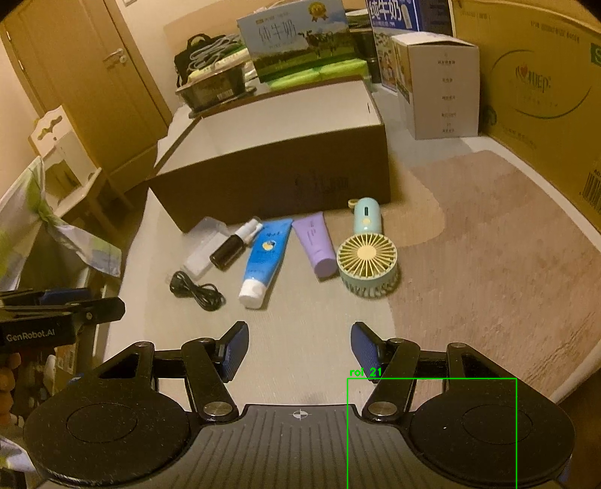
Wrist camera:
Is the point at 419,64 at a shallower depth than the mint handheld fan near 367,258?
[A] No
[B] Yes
[A]
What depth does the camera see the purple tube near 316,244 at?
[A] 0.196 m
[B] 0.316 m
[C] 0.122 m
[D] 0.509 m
[B]
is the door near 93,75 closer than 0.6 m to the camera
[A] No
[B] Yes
[A]
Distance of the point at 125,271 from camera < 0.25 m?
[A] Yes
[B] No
[B]
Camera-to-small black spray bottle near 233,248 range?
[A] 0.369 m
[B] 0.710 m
[A]
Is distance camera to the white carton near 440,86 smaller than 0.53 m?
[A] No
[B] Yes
[B]
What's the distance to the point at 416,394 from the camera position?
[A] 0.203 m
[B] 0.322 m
[A]
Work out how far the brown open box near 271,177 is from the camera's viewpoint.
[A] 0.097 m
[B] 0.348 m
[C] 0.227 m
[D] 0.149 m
[B]
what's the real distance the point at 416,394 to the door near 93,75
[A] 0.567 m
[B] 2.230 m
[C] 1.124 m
[B]
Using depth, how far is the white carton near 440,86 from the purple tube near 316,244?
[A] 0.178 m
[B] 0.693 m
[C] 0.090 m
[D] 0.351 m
[D]
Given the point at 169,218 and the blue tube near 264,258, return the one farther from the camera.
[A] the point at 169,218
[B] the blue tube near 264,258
[A]
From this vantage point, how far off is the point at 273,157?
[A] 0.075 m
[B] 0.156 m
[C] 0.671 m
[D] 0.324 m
[D]
